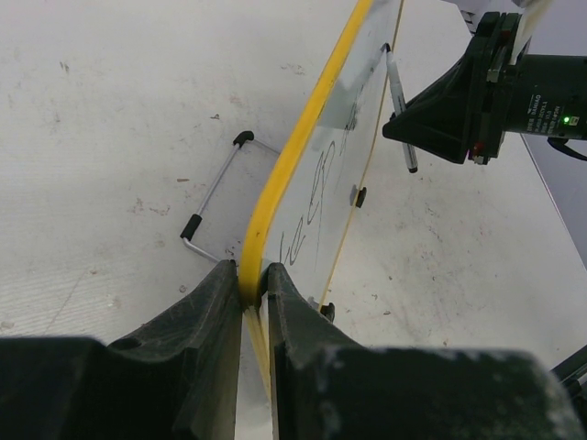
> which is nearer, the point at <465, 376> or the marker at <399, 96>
The point at <465, 376> is the nearer one.
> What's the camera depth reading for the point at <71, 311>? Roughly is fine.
The point at <71, 311> sits about 30 cm away.
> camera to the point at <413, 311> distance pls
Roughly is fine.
It's 49 cm away.
